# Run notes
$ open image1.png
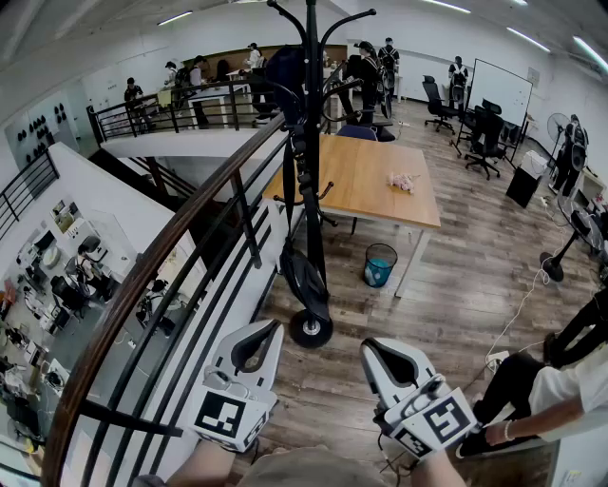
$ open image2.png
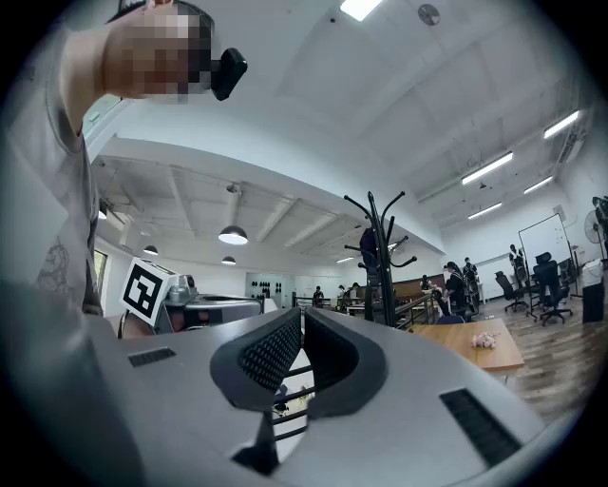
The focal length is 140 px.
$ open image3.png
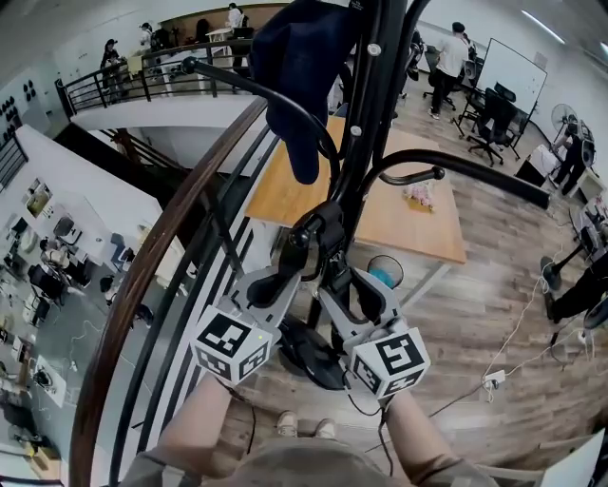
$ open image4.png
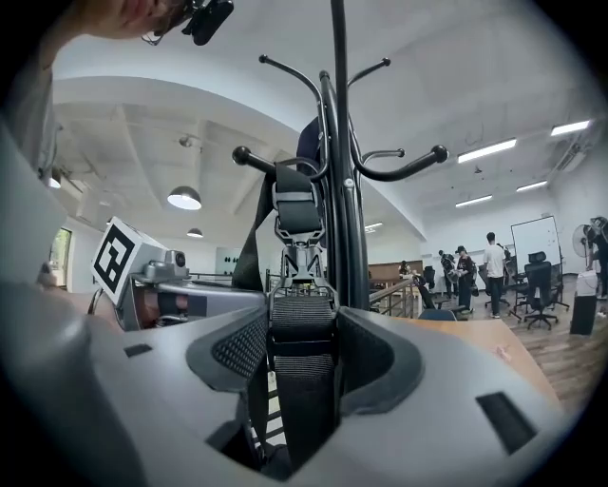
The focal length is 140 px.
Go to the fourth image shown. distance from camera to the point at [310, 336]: 0.09 metres.
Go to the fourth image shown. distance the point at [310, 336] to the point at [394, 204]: 2.38 metres.
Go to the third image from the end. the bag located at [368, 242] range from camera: 0.63 metres.
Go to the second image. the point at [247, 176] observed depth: 1.03 metres.
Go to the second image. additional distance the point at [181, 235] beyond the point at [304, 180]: 3.18 metres.
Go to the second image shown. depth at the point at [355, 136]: 1.92 metres.
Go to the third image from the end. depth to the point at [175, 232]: 4.20 metres.
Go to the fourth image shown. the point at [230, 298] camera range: 0.10 metres.
